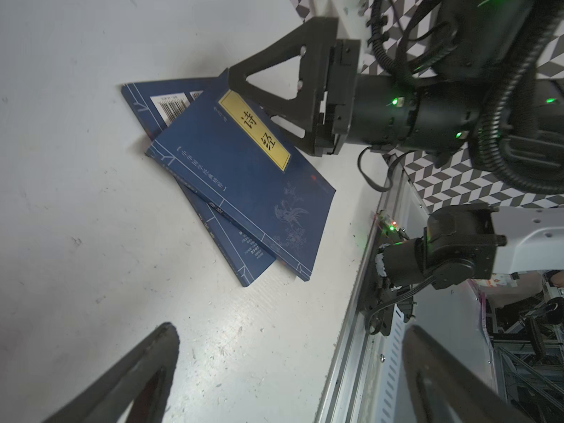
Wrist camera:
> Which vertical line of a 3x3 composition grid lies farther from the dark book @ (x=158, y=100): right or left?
right
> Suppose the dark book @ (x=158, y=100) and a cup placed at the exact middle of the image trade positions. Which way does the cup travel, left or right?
left
